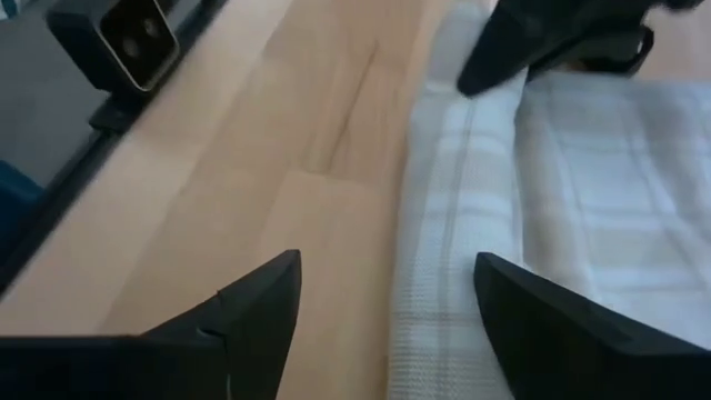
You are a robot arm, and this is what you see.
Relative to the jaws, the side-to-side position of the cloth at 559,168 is 3.6 inches to the right.
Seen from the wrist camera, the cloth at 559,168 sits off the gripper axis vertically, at 0.3 inches up.
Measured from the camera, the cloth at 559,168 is 7.0 inches away.
